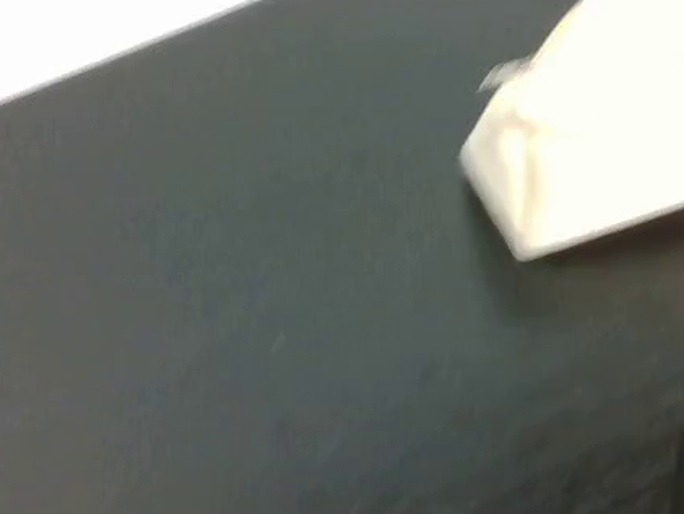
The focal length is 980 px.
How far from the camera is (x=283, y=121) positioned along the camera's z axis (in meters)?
0.493

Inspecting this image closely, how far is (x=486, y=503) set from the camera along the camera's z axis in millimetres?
383

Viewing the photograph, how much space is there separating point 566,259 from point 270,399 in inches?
5.65

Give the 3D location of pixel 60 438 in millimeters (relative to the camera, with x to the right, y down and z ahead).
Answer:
(-118, 76, 419)

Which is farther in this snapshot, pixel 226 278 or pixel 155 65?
pixel 155 65

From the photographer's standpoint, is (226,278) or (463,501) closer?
(463,501)

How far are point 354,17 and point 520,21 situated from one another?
3.47 inches

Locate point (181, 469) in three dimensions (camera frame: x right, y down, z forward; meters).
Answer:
(-0.065, 0.087, 0.405)

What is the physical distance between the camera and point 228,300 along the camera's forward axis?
44.3 centimetres

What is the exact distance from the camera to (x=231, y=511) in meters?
0.394

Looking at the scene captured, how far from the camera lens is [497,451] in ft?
1.288

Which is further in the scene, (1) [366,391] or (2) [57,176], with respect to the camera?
(2) [57,176]

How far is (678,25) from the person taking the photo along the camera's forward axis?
42.3 centimetres

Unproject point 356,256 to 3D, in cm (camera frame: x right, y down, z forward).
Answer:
(0.7, 0.0, 44.7)

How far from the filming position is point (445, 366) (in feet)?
1.357

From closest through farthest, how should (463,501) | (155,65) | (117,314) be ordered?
(463,501), (117,314), (155,65)

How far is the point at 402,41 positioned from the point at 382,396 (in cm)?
20.0

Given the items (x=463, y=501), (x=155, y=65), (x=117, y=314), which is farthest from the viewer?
(x=155, y=65)

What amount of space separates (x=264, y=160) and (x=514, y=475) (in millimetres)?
195

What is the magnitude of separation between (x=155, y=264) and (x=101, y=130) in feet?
0.294

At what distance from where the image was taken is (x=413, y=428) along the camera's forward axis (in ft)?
1.318

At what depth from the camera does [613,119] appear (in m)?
0.423

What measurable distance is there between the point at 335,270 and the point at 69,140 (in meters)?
0.162
